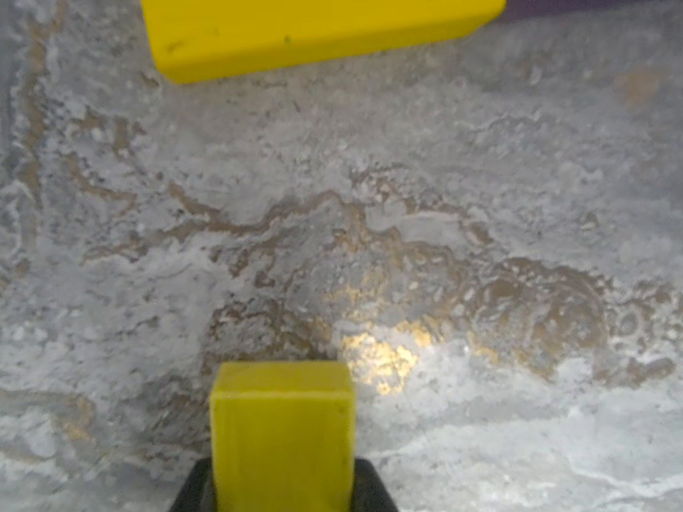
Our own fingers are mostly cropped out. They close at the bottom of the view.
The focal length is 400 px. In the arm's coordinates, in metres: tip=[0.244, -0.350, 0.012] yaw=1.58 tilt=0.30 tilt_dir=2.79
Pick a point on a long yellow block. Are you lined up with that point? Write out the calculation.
Long yellow block: pixel (283, 415)
Going straight down, the gripper lands at: (286, 484)
Gap right in the image ≈ -0.002 m
Gap up in the image ≈ 0.026 m
Image right, in the arm's axes = (cos(yaw), sin(yaw)) = (cos(1.58), sin(1.58)) = (-0.009, 1.000)
Image up, in the arm's axes = (-sin(yaw), cos(yaw)) = (-1.000, -0.009)
Move = gap right · image right + gap up · image up = -0.002 · (-0.009, 1.000) + 0.026 · (-1.000, -0.009) = (-0.026, -0.002) m
Goal = tip + move = (0.244, -0.350) + (-0.026, -0.002) = (0.218, -0.352) m
Length of the move = √((-0.026)² + (-0.002)²) = 0.026 m
Lined up (within 0.02 m)? 0.026 ≥ 0.02, so no
